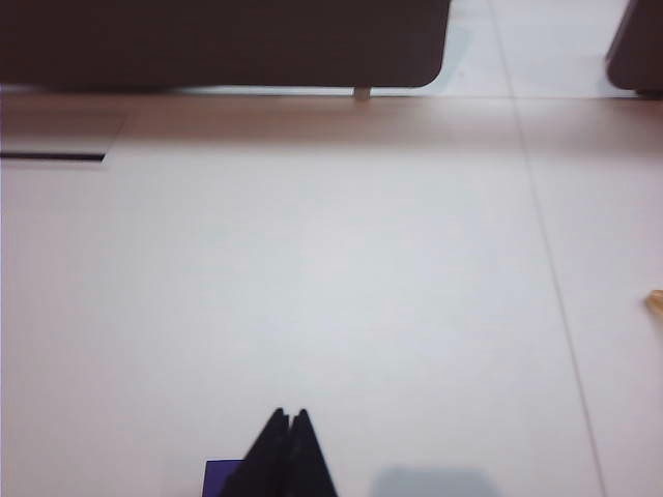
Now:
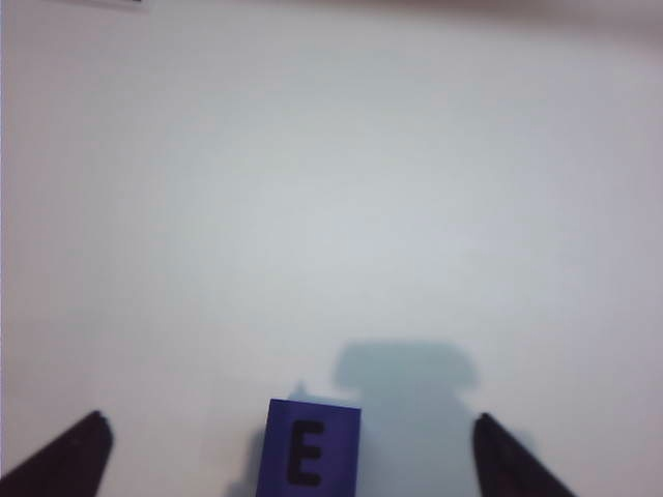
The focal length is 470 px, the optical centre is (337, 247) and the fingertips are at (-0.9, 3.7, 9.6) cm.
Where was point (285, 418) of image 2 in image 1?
[216, 474]
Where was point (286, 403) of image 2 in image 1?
[216, 462]
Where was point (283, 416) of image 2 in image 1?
[214, 473]
